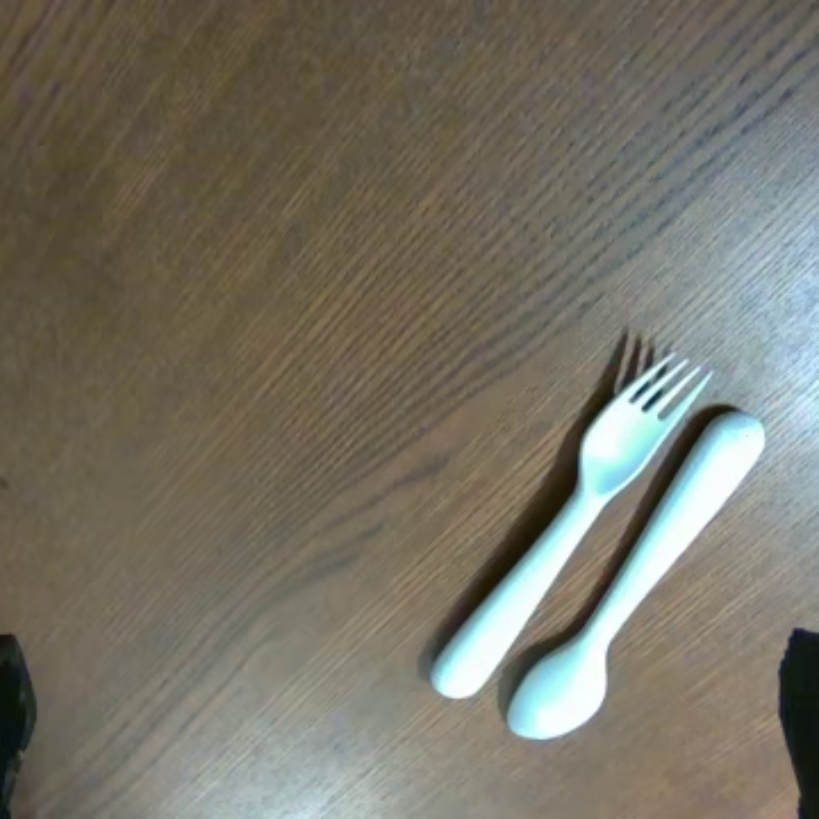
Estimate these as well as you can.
How far are the gripper fingertips from the white spoon at x=563, y=685, in cm?
=> Distance is 22.1cm.
Along the approach axis only, how far from the fingertips to the white fork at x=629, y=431, in cm?
=> Something like 15.7cm.
side-to-side offset of the white fork from fingertips
I need it in cm.
=> Around 8.2cm to the right.
